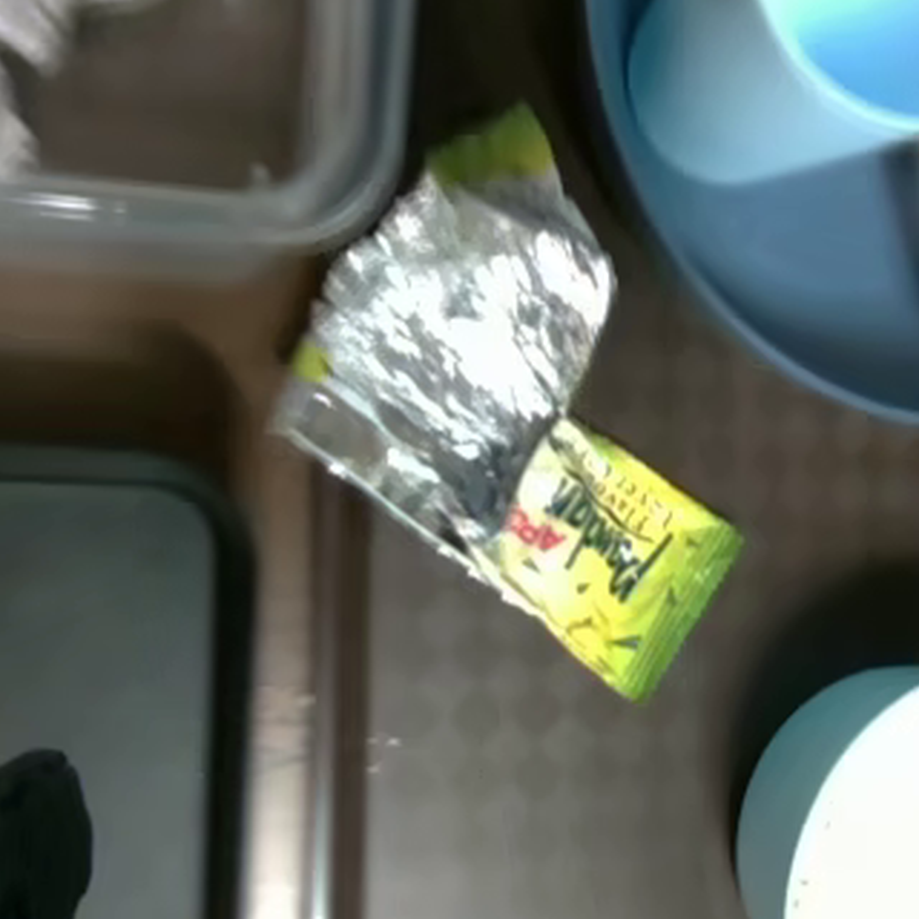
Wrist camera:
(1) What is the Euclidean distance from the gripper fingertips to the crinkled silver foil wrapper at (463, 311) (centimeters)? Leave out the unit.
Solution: 14.3
